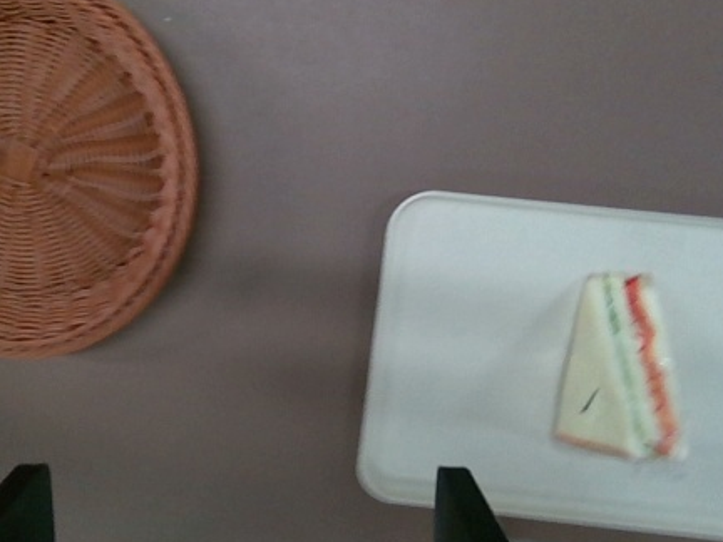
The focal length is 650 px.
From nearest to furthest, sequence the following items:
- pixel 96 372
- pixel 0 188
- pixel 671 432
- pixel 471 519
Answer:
pixel 471 519
pixel 671 432
pixel 0 188
pixel 96 372

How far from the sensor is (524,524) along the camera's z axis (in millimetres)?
578

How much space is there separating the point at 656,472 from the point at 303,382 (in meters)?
0.306

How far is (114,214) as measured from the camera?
19.54 inches

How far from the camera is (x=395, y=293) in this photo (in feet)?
1.737

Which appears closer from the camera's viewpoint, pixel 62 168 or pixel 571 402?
pixel 62 168

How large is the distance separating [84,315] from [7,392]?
130 mm

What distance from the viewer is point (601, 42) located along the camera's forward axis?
496 millimetres

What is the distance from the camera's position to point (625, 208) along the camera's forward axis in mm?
522

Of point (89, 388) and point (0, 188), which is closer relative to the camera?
point (0, 188)

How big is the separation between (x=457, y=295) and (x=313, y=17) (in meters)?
0.243

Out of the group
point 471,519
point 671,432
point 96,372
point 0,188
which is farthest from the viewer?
point 96,372

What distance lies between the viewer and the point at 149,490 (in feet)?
1.846

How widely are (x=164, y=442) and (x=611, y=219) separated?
1.351 feet

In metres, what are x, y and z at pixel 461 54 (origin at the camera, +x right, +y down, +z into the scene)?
(0.074, -0.163, 0.495)

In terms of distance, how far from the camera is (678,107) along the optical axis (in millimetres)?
508

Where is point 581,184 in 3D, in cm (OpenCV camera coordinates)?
(16.8, -6.7, 51.8)

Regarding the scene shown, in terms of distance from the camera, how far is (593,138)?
511mm

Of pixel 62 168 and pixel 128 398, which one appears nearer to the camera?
pixel 62 168

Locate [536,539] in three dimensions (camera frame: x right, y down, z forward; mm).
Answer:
(150, 233, 581)

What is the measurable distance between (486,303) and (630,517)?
229 mm

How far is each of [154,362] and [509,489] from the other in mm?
321

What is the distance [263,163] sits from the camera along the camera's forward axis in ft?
1.660
